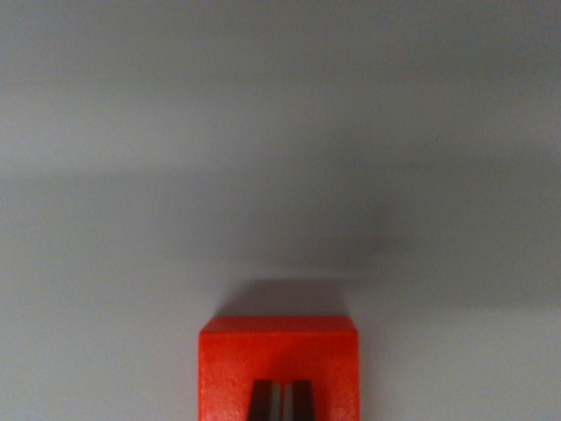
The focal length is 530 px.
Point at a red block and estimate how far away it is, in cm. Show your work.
Pixel: (242, 350)
Edge pixels: (199, 368), (358, 368)
Apparent size = 358 - 199 = 159 px
Physical size ≈ 4.3 cm
Depth = focal length × physical size / apparent size = 530 × 4.3 / 159 = 14.3 cm
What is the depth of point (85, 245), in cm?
16.7
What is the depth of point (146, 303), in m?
0.167
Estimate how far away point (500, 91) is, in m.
0.164
